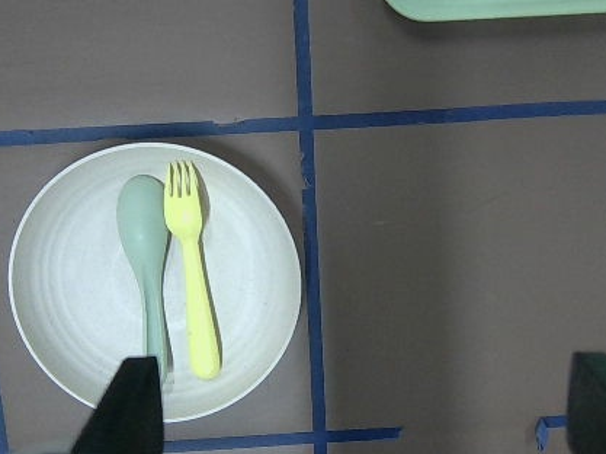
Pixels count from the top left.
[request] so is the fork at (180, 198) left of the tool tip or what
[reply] Yes.
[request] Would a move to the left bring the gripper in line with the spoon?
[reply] Yes.
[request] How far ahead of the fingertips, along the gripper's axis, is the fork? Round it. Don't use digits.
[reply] Thirty centimetres.
